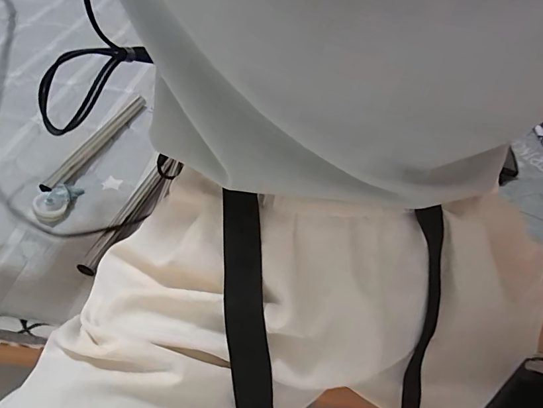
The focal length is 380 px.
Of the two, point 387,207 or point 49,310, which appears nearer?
point 387,207

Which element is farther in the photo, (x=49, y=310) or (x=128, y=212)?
(x=128, y=212)

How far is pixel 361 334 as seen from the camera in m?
0.28

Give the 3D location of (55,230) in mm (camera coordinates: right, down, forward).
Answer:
(-274, 34, 481)

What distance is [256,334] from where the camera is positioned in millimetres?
288

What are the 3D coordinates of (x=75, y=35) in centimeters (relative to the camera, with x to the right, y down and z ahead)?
(-46.9, -40.3, 90.5)

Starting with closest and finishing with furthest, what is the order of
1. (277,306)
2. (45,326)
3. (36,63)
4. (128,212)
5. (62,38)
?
(277,306)
(45,326)
(128,212)
(36,63)
(62,38)

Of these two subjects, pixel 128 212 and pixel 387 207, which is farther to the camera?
pixel 128 212

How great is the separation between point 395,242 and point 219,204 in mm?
138

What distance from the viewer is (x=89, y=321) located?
1.031 feet

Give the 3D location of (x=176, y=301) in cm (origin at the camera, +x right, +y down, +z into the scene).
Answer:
(-7.6, 7.8, 30.2)

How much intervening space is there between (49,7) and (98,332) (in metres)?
1.01

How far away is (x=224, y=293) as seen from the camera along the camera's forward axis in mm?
291

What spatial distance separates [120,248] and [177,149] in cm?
13.4

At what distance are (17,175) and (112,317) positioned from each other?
37.7cm

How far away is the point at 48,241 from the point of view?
468mm

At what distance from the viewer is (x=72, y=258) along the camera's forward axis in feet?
1.48

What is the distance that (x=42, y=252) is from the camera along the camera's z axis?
0.46 metres

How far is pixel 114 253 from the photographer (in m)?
0.36

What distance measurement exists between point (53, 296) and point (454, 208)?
0.42m

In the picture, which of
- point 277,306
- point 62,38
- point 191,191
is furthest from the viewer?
point 62,38

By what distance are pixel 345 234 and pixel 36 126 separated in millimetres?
590

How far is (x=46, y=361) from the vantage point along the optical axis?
31.8 cm
